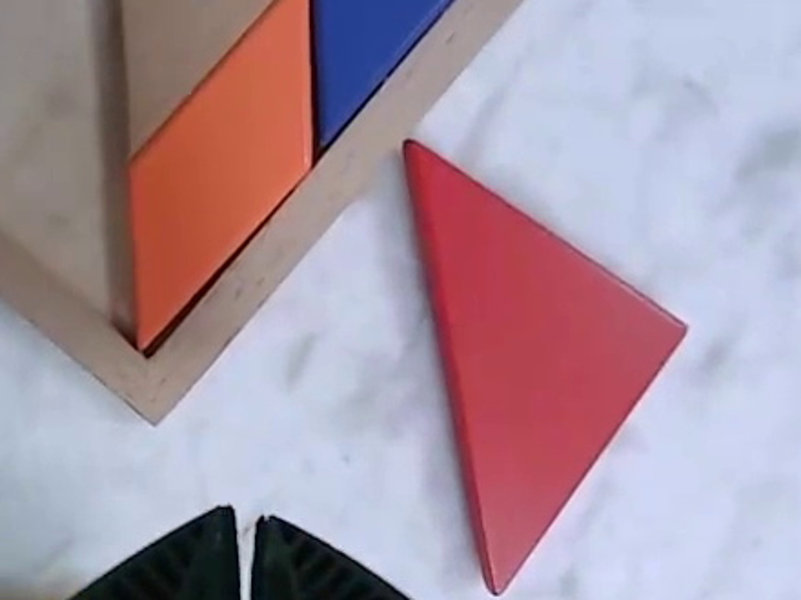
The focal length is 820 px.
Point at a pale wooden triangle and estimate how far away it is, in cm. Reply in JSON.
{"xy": [179, 22], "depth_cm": 15.2}
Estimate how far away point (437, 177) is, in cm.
16.2
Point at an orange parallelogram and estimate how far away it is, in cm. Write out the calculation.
Position in the image: (228, 159)
Opposite edges: (172, 116), (274, 207)
Apparent span = √((274 − 172)² + (207 − 116)²) = 137 px
Real span ≈ 2.5 cm
Depth = focal length × real span ÷ apparent span = 820 × 2.5 ÷ 137 = 15.0 cm
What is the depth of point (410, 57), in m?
0.155
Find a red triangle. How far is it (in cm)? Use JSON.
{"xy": [552, 346], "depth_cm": 16.9}
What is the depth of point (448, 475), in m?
0.181
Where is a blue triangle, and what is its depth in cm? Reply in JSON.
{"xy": [370, 19], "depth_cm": 15.3}
